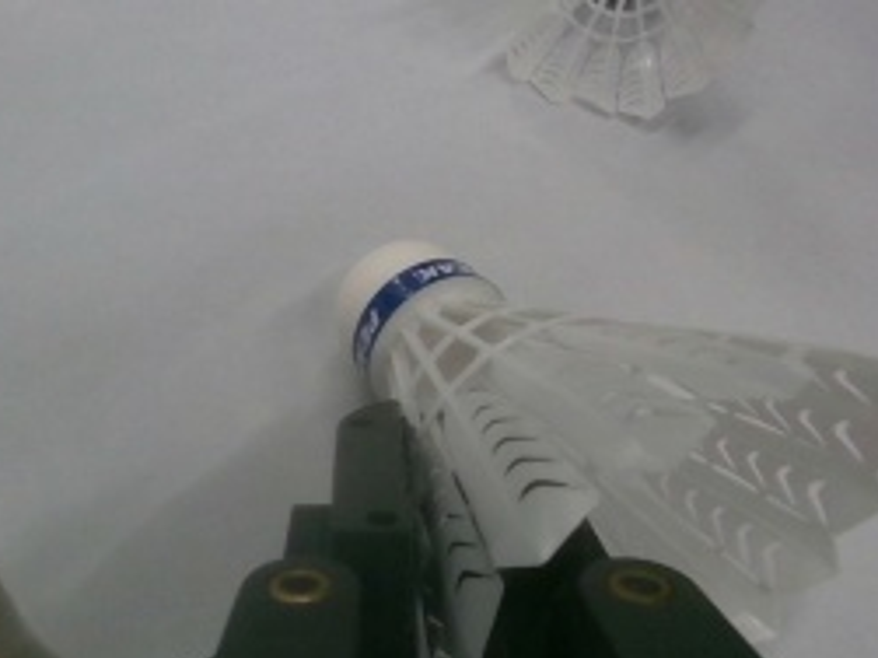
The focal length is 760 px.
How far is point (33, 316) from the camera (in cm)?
13.8
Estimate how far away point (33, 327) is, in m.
0.136
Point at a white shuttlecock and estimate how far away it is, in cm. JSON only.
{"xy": [613, 54], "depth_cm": 21.3}
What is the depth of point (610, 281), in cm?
16.2
